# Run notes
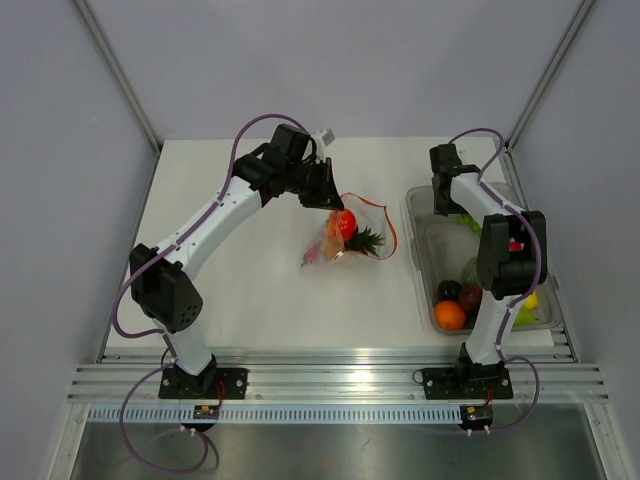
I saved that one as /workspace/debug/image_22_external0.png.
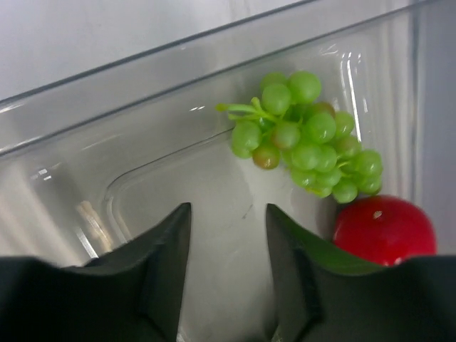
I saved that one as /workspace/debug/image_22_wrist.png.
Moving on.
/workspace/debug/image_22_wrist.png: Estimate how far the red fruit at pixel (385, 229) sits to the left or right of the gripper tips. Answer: 0.117 metres right.
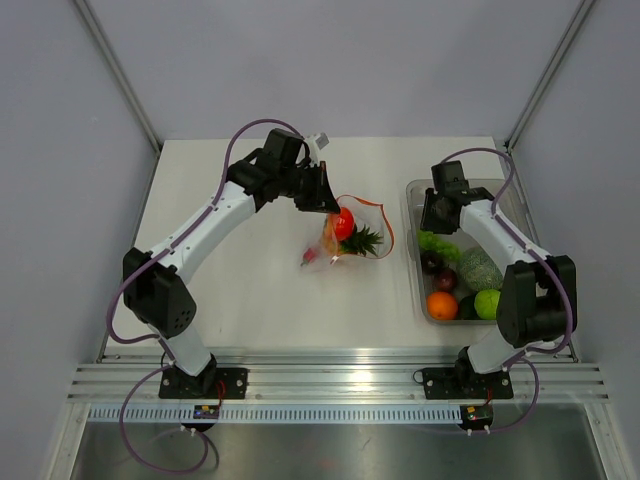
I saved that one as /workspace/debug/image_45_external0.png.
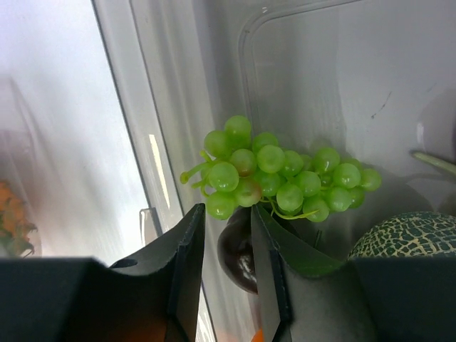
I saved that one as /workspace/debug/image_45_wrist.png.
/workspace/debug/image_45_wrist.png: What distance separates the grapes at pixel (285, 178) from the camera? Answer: 0.195 metres.
